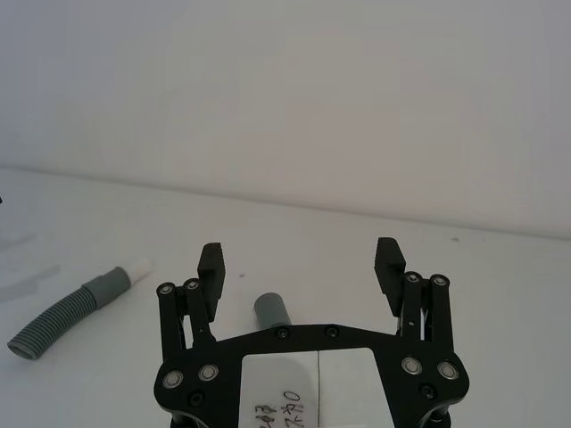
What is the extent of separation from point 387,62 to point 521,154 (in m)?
0.188

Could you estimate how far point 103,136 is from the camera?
1.616 ft

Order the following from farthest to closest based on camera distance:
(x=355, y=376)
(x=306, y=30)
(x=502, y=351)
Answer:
1. (x=306, y=30)
2. (x=502, y=351)
3. (x=355, y=376)

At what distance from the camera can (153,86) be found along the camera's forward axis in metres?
0.438

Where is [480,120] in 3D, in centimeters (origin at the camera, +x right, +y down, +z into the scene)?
(21.4, -10.3, 38.5)

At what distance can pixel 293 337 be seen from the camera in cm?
11.8

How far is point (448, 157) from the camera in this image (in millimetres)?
414

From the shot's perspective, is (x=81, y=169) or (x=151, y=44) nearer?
(x=151, y=44)

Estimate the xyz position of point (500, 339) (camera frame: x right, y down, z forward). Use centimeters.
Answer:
(19.3, 11.4, 31.4)

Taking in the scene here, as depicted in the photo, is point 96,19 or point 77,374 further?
point 96,19

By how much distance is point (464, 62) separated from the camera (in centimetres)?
35.7

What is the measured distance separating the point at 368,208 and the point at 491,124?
17.2 cm

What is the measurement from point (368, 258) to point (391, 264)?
25.2cm

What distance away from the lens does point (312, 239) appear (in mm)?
426

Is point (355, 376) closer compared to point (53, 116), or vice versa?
point (355, 376)

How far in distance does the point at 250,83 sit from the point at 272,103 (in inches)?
1.37

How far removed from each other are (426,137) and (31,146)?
559 mm

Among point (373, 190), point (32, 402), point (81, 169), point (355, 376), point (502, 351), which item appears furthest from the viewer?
point (81, 169)

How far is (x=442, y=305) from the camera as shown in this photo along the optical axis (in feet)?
0.447

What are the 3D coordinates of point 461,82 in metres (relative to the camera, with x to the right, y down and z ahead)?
(0.184, -0.139, 0.368)

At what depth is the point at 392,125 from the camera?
40.6 cm

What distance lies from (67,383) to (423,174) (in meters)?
0.415

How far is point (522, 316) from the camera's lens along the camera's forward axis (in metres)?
0.338
